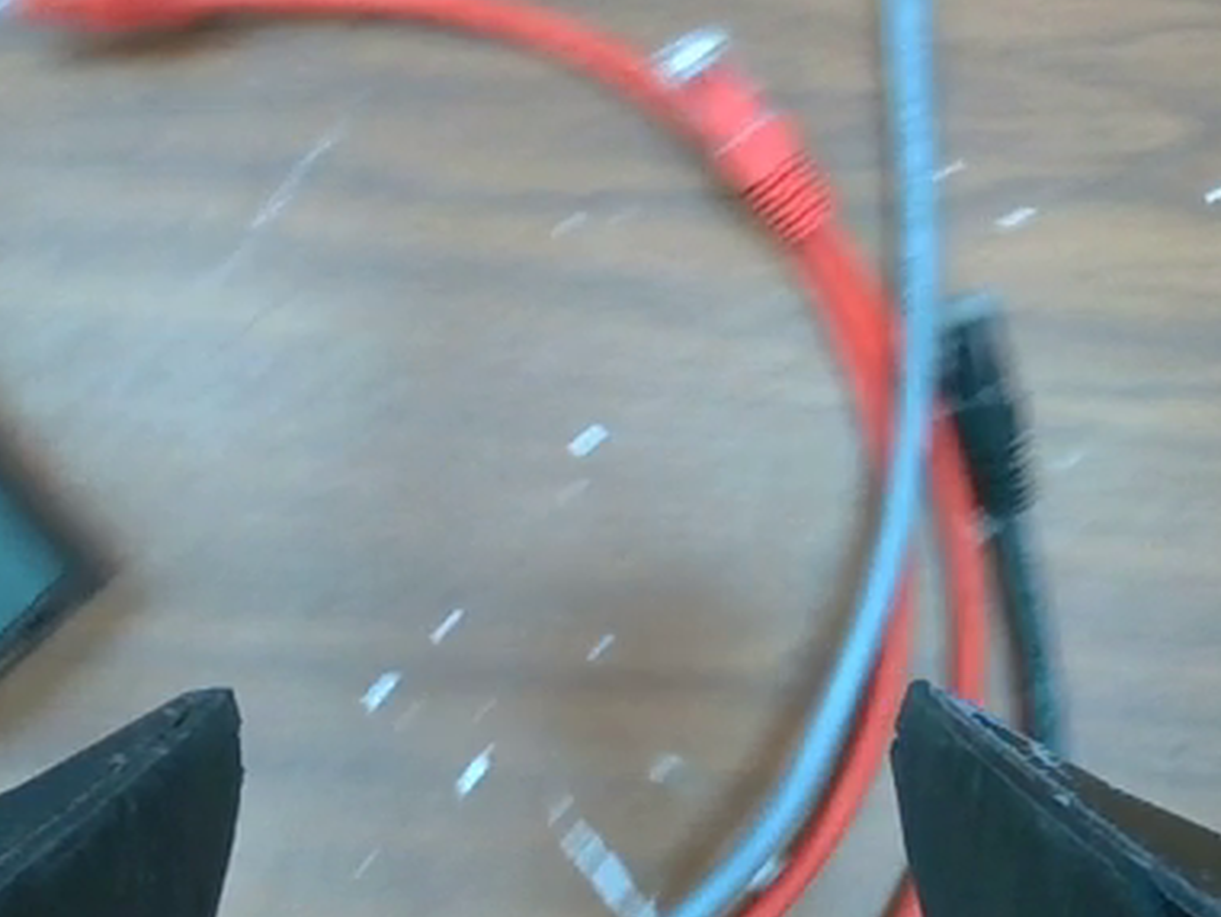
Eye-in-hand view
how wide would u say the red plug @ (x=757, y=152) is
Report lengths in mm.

15 millimeters

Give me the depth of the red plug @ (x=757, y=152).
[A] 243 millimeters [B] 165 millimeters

A

